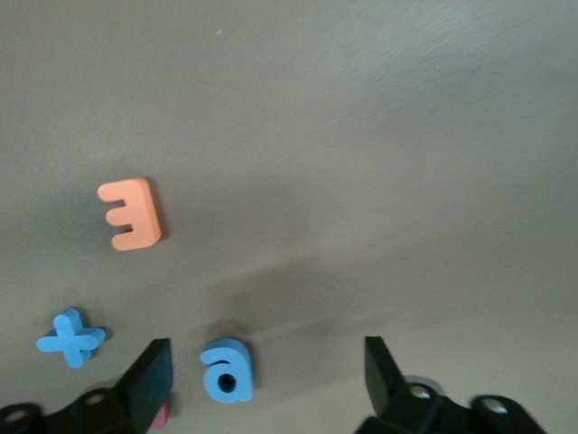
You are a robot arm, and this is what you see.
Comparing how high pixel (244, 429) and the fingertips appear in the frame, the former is lower.
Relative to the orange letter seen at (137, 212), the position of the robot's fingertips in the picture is lower.
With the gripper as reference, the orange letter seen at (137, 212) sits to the left.
